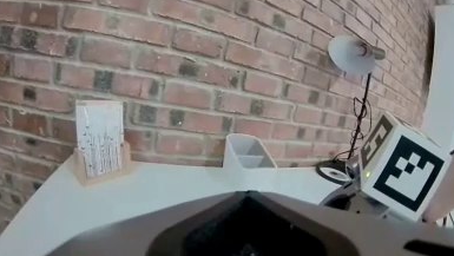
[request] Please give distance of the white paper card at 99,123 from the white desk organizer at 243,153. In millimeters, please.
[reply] 333
